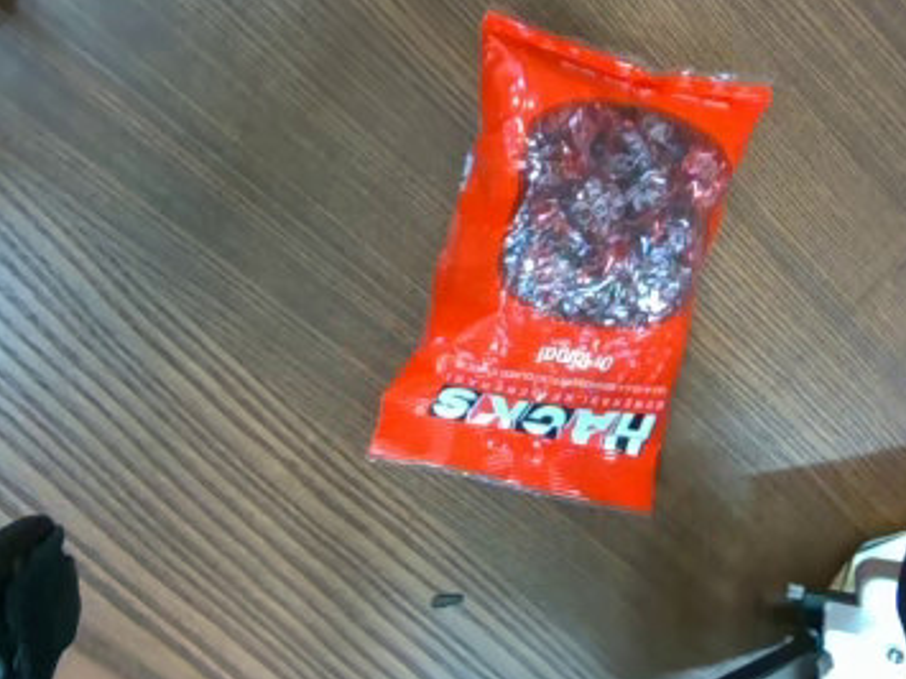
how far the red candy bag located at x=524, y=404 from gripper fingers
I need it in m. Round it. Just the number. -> 0.21
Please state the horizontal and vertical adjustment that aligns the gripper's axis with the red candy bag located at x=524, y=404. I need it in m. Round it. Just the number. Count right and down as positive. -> [0.01, 0.10]
